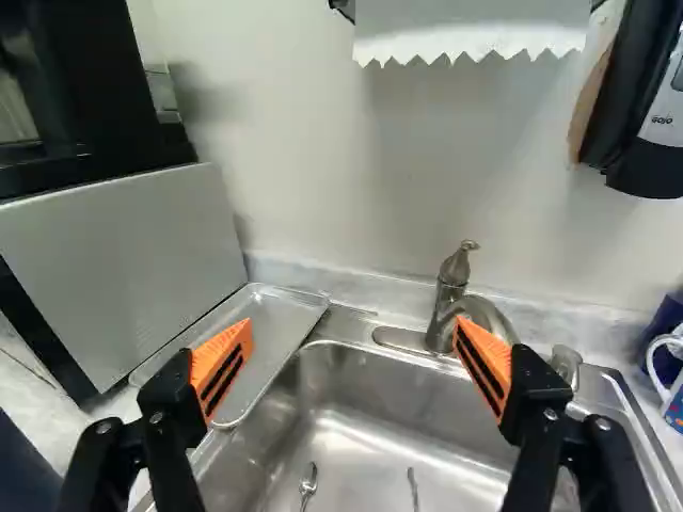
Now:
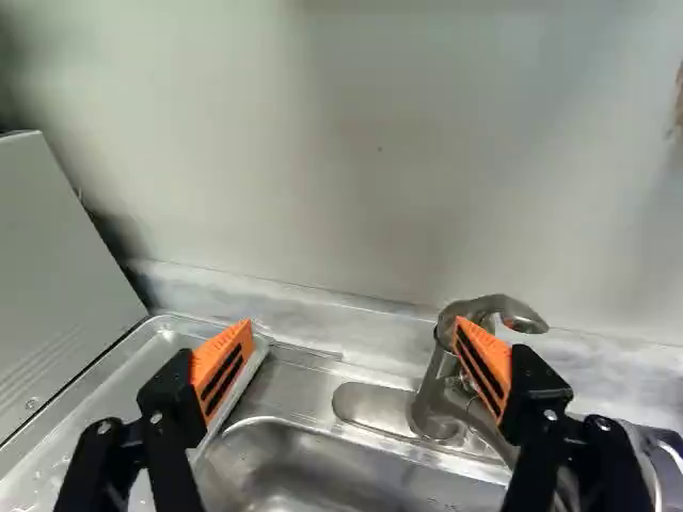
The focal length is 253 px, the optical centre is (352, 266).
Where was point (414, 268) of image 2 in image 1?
[428, 249]
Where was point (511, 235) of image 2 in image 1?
[486, 226]
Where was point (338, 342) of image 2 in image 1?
[375, 302]
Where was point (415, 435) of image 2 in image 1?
[428, 352]
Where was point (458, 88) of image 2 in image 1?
[450, 146]
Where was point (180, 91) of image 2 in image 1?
[298, 144]
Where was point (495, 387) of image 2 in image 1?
on the gripper
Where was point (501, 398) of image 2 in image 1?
on the gripper
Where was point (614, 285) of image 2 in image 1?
[554, 259]
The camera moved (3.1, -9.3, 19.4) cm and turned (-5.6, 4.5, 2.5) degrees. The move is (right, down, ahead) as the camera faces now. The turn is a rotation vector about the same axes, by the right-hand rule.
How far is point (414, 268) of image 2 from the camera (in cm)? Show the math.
Same point in image 1: (428, 249)
Lens distortion: small
Corrected for the turn = (428, 249) rotated by (5.6, -4.5, -2.5) degrees = (406, 222)
Parallax in y = 222 - 268 = -46 px
Pixels from centre = 222 - 266 = -44 px
Depth = (focal length * move down - pixels from centre * move ahead) / parallax = (253 * (-9.3) - (-44) * 19.4) / (-46) = (-2352.9 - (-853.6)) / (-46) = -1499.3 / (-46) = 32.6 cm
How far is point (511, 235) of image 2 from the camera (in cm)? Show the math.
Same point in image 1: (486, 226)
Lens distortion: small
Corrected for the turn = (486, 226) rotated by (5.6, -4.5, -2.5) degrees = (462, 197)
Parallax in x = 462 - 511 = -49 px
Pixels from centre = 462 - 352 = 110 px
Depth = (focal length * move right - pixels from centre * move ahead) / parallax = (253 * 3.1 - 110 * 19.4) / (-49) = (784.3 - 2134) / (-49) = -1349.7 / (-49) = 27.5 cm
